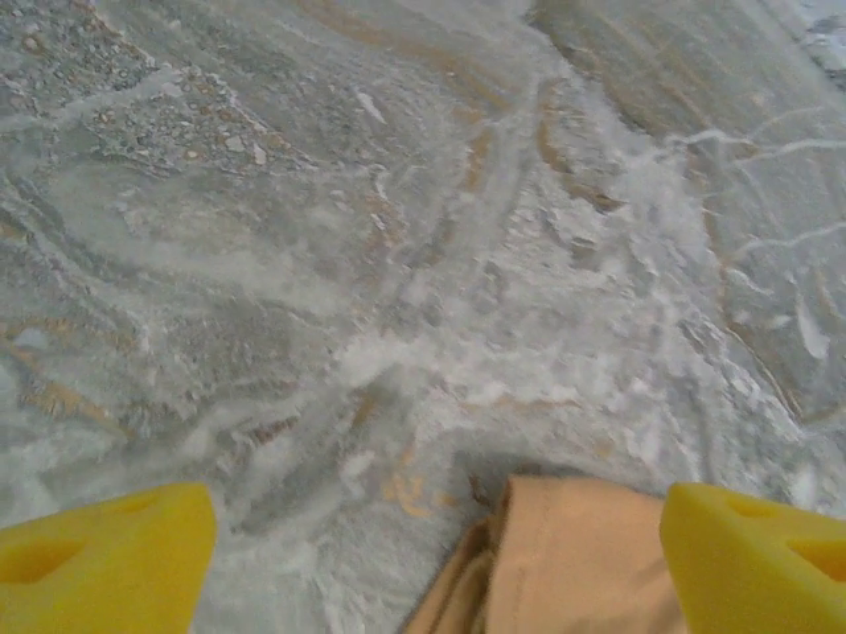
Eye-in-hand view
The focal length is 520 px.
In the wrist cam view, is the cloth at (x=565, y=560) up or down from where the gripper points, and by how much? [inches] Down 3.3 in.
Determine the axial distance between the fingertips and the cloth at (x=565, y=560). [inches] Roughly 2.3 in.
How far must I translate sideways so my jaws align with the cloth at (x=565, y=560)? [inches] Right 1.8 in.
